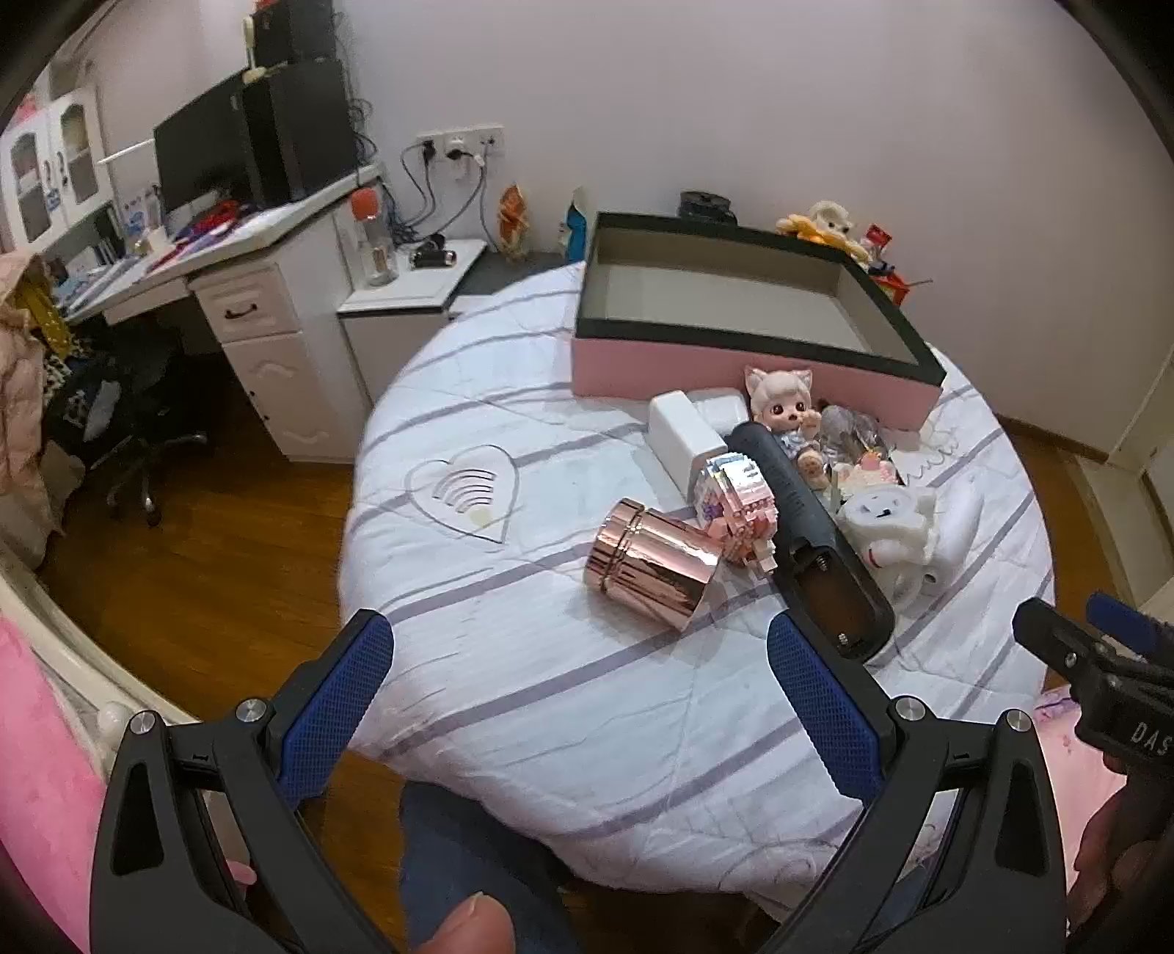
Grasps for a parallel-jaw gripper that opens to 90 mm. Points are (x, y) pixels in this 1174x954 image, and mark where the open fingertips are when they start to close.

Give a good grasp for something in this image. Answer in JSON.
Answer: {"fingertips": [[577, 564], [718, 595]]}

